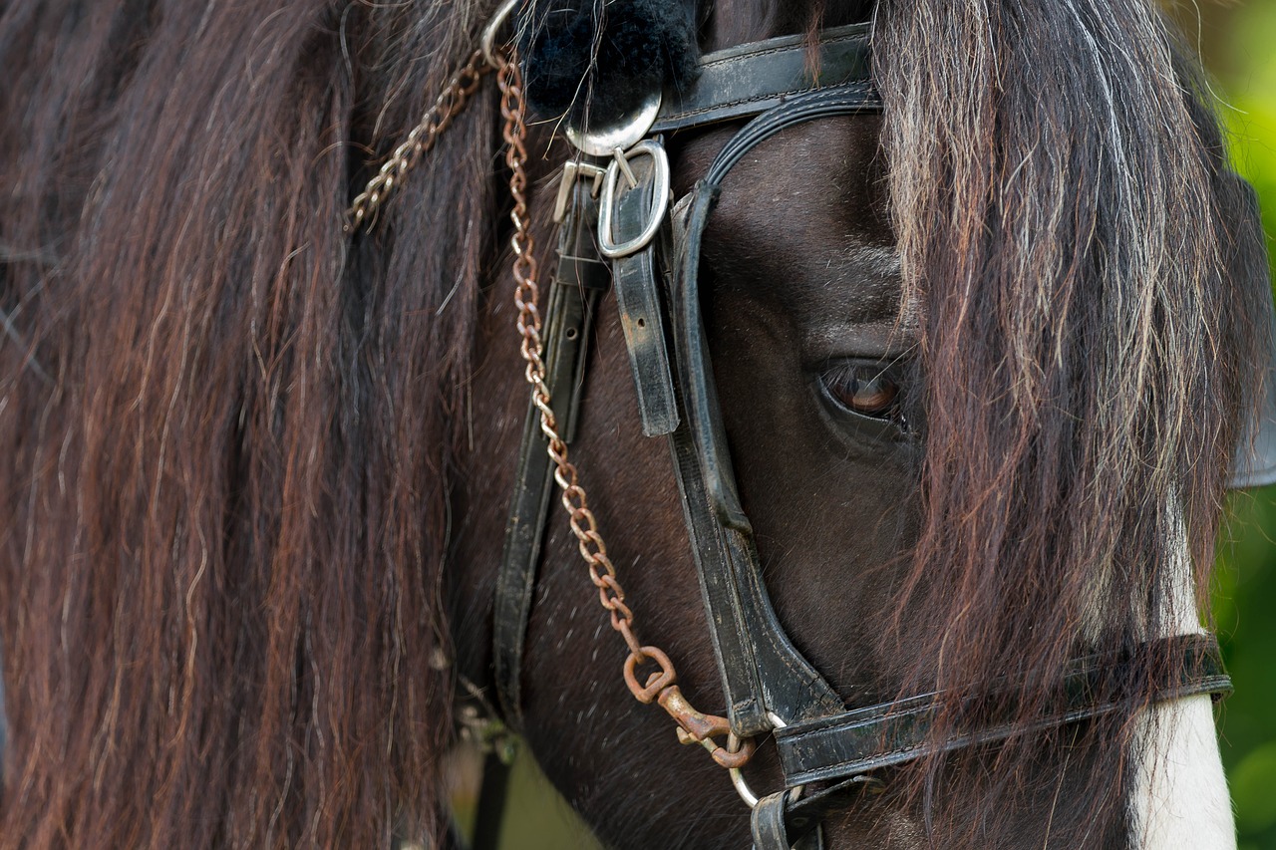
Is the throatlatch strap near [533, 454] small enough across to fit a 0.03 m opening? yes
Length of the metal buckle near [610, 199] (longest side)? 0.050 m
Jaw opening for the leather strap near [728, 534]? 0.024 m
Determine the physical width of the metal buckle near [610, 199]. 0.027 m
